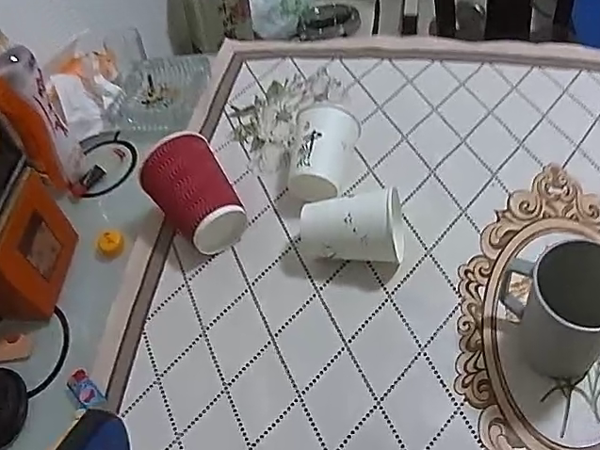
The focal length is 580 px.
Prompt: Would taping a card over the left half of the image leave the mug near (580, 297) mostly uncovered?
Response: Yes

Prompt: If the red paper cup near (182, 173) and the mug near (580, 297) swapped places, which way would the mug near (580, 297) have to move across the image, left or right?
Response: Left

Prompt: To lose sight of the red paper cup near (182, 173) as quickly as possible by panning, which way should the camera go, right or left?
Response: Right

